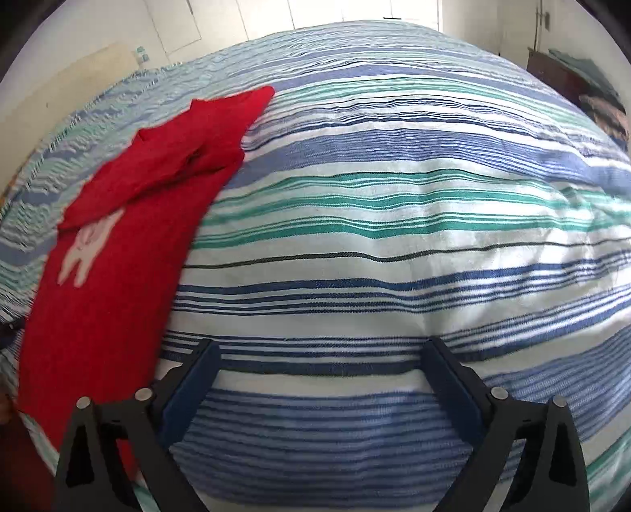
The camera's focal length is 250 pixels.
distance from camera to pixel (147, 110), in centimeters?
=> Its depth is about 50.4cm.
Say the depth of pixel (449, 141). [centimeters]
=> Around 15.8cm.
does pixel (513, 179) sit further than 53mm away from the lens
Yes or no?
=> Yes.
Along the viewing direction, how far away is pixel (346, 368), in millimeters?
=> It's roughly 89mm from the lens.
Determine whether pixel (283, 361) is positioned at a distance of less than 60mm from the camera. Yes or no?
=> No.
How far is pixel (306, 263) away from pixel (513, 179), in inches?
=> Close to 6.2in.
